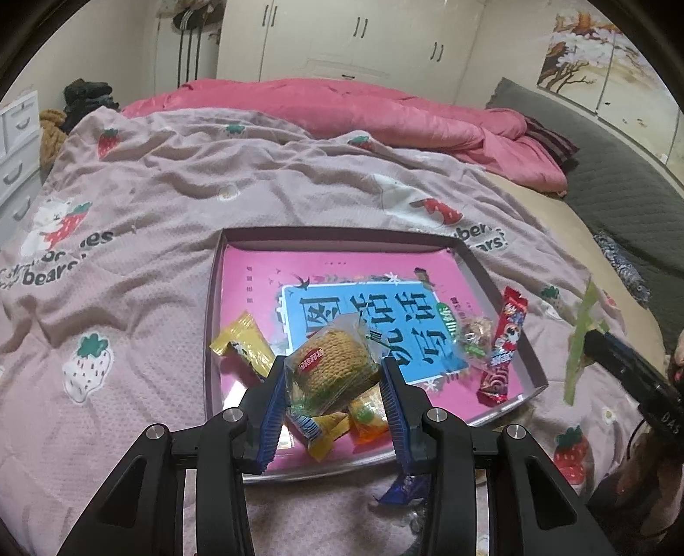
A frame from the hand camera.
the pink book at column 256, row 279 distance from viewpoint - 24.9 cm
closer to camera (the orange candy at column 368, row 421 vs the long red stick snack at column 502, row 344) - the orange candy
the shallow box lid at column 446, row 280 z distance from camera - 31.4 cm
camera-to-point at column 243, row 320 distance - 18.4 cm
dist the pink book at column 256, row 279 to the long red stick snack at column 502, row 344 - 24.6 cm
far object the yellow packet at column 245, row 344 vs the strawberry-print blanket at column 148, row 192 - the strawberry-print blanket
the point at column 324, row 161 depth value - 43.1 cm
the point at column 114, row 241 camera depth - 22.0 cm
